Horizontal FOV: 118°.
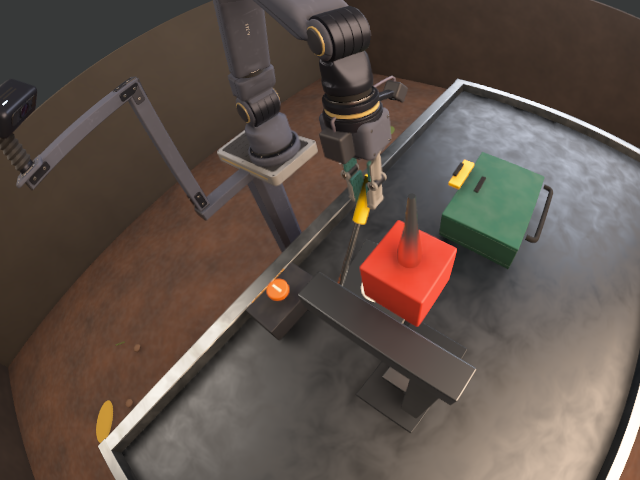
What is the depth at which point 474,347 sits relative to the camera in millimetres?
506

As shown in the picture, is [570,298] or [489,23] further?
[489,23]

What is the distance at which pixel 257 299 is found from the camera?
0.612 m

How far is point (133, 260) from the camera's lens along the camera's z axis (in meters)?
2.092

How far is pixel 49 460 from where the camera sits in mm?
1147

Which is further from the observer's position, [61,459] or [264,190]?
[61,459]

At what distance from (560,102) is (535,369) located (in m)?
2.628

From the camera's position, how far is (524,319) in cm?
50.9

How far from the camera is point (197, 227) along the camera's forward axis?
2.143 meters

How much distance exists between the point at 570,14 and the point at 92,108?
2834mm

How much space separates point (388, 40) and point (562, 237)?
2929mm

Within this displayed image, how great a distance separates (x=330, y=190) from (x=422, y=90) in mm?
1626

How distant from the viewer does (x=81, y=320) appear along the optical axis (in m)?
1.837

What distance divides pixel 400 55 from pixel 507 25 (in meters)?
1.198

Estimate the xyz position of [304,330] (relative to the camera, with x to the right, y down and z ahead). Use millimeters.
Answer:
(-31, 181, 604)

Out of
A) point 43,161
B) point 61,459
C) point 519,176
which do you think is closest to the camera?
point 43,161

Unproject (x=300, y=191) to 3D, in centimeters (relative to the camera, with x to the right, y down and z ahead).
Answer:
(-13.5, -33.7, 213.5)

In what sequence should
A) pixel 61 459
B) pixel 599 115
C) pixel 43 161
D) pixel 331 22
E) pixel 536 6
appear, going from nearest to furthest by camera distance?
pixel 331 22 → pixel 43 161 → pixel 61 459 → pixel 536 6 → pixel 599 115

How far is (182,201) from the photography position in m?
2.384

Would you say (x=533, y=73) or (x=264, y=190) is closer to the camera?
(x=264, y=190)

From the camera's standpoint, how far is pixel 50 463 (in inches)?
44.62

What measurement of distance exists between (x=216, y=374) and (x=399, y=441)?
381 mm

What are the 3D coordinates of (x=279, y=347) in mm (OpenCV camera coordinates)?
(-81, 215, 591)
